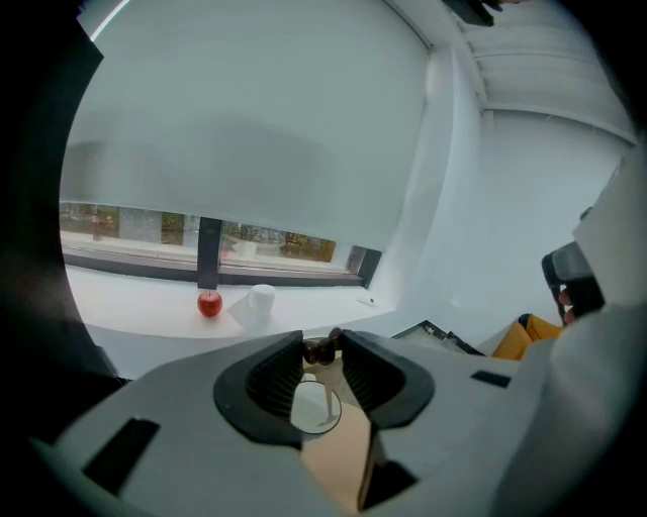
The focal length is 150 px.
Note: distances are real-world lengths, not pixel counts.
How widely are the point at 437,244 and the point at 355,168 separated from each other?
27.28 inches

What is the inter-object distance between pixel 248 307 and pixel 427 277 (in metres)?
1.045

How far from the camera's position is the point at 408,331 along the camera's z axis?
137.7 cm

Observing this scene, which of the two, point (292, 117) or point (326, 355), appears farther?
point (292, 117)

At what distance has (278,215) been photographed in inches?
20.40

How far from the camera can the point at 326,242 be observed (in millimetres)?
1039

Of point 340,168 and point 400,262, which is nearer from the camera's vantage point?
point 340,168

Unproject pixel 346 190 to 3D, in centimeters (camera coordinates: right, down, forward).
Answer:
(9.2, -29.4, 61.7)

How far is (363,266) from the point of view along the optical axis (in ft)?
3.545

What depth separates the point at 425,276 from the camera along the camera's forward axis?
0.890 meters

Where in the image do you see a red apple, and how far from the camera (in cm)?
(209, 302), 39.2 cm

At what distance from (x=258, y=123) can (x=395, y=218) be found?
0.818 meters

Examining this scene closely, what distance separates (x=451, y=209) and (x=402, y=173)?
0.412 m

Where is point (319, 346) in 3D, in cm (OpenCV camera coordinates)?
(-0.3, 6.5, 10.3)

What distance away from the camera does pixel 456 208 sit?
0.845 meters

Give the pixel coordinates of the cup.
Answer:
(316, 407)

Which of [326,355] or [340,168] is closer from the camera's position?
[326,355]

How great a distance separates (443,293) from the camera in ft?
4.596

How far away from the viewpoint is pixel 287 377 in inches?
3.20
